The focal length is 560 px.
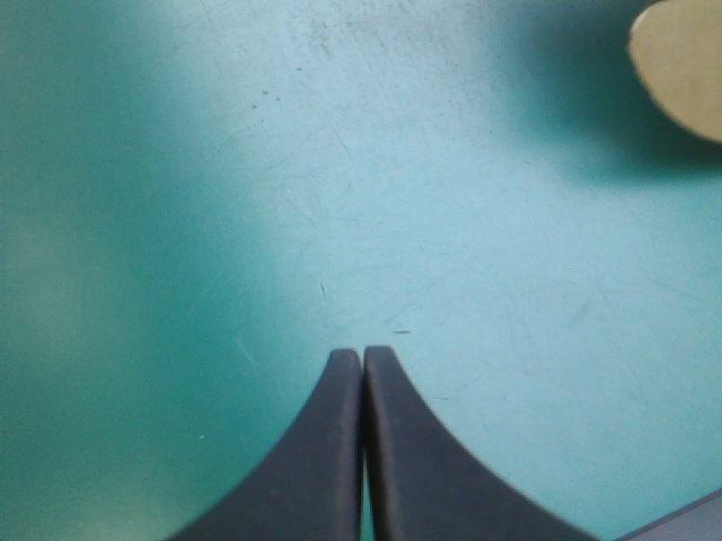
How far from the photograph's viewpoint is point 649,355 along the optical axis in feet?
0.980

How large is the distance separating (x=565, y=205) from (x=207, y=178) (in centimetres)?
22.1

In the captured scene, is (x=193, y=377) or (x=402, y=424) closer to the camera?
(x=402, y=424)

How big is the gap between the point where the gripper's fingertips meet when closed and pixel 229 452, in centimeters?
19.3

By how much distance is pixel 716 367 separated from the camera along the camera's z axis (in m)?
0.295

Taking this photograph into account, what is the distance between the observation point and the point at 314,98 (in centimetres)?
37.7

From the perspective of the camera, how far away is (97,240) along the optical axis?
1.108 feet

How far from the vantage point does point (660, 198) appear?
337 mm

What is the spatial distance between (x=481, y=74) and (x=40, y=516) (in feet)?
1.185

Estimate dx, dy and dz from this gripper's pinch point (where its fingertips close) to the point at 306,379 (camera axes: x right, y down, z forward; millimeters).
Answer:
(-28, 42, 179)

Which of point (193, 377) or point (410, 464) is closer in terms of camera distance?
point (410, 464)

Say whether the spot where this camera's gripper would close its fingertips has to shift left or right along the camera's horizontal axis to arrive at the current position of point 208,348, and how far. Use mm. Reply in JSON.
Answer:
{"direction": "left", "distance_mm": 83}

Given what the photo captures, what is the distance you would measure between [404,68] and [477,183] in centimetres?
10.2

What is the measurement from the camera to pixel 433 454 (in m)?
0.076

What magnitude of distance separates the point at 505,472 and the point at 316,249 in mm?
156

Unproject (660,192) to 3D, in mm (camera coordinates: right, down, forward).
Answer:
(183, -31, 339)

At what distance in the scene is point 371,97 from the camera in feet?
1.232

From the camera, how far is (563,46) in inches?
15.31

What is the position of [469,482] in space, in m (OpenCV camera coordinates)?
(0.014, 0.030, 0.069)

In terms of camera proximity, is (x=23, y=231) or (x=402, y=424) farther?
(x=23, y=231)

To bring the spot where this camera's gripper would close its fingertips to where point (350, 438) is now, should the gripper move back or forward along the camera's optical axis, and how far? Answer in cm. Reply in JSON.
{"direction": "back", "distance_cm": 3.8}

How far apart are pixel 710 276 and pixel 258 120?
287mm

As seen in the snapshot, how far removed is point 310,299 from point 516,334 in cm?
11.5

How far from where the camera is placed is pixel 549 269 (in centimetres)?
32.0

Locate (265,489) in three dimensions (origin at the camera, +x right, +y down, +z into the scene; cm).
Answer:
(-1.1, 3.1, 6.9)
